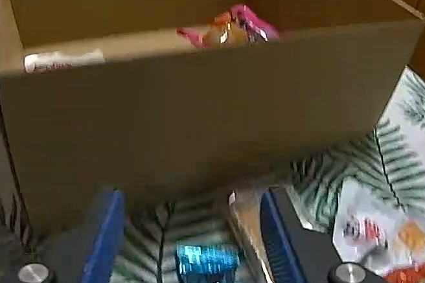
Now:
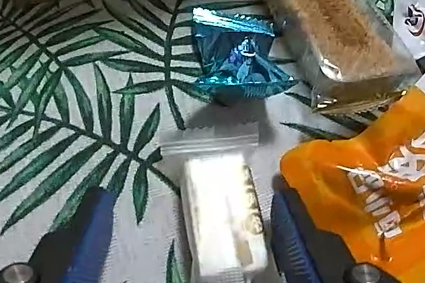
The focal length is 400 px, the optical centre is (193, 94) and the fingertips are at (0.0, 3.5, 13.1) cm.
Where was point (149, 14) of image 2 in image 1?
[141, 246]
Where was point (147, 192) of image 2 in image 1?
out of view
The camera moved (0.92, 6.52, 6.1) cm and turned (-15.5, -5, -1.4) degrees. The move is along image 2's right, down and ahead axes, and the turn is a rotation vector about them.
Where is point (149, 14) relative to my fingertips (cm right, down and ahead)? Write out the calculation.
In image 1: (141, 246)
Lens distortion: too large to triangulate
Depth by eye ≈ 18.6 cm
Right of the camera = (x − centre x) × depth / focal length = (149 − 193) × 18.6 / 400 = -2.0 cm
Down from the camera = (y − centre y) × depth / focal length = (14 − 94) × 18.6 / 400 = -3.7 cm
From the fingertips = (right, down, depth) − fingertips = (-2.0, -3.7, 18.6) − (0.0, 3.5, 13.1) = (-2.0, -7.2, 5.5) cm
If I closed now, would that point be between the fingertips? no
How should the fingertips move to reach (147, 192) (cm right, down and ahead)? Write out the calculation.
In image 1: out of view, so can't triangulate
Depth by eye ≈ 13.2 cm
Right of the camera = (x − centre x) × depth / focal length = (147 − 193) × 13.2 / 400 = -1.5 cm
Down from the camera = (y − centre y) × depth / focal length = (192 − 94) × 13.2 / 400 = 3.2 cm
From the fingertips = (right, down, depth) − fingertips = (-1.5, 3.2, 13.2) − (0.0, 3.5, 13.1) = (-1.5, -0.3, 0.1) cm
If I closed now, would that point be between the fingertips? yes
